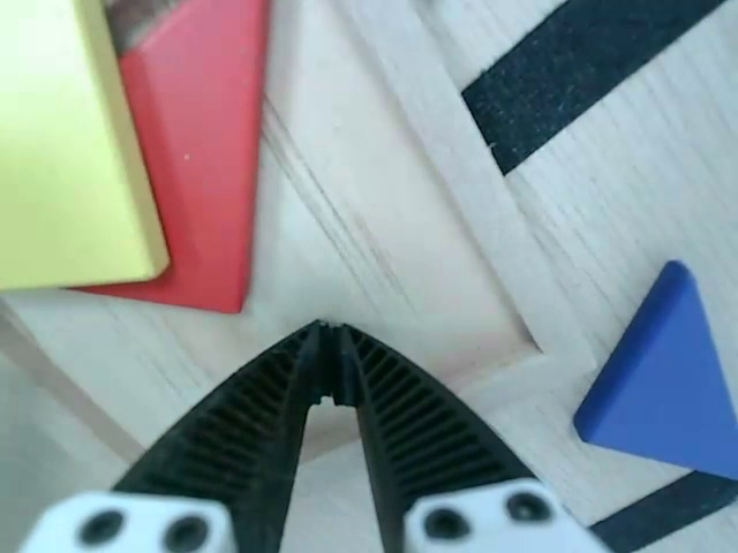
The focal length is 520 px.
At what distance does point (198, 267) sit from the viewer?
0.355 ft

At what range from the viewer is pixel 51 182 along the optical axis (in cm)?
9.1

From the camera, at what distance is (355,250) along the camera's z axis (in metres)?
0.112

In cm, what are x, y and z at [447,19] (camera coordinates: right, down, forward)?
(1.5, -4.5, 9.5)

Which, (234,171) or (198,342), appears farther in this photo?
(198,342)

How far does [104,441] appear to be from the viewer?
13.5 centimetres

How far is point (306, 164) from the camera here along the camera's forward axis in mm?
105

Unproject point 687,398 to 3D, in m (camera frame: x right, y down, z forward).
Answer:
(0.074, 0.029, 0.120)

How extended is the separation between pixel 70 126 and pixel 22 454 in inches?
3.86

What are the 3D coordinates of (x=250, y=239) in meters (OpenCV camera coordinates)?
(-0.023, -0.006, 0.108)

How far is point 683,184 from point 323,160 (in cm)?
7.3

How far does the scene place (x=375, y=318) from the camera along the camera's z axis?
120 mm

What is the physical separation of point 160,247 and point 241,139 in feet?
0.085

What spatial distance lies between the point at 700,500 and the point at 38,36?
0.186 metres

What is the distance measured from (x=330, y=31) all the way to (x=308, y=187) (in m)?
0.029

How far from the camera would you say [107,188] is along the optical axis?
3.57 inches

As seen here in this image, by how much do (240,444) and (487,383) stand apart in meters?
0.064

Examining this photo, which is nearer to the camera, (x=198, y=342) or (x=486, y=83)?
(x=486, y=83)

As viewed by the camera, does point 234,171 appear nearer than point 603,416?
Yes

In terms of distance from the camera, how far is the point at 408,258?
0.371 feet

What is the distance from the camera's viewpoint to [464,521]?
75 mm
